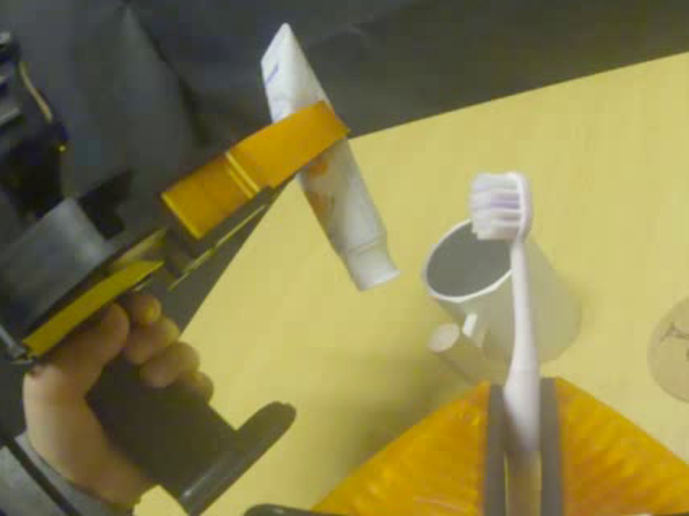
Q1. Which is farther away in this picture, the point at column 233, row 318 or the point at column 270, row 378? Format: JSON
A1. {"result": "point at column 233, row 318"}

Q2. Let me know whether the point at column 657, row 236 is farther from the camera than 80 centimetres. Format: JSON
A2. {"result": false}

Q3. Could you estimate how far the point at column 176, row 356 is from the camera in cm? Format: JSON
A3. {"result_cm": 22.3}

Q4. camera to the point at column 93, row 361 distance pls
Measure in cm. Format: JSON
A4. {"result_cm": 18.8}

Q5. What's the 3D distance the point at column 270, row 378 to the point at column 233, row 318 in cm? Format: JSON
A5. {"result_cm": 17.1}

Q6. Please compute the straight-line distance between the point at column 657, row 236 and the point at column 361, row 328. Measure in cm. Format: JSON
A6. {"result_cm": 27.9}

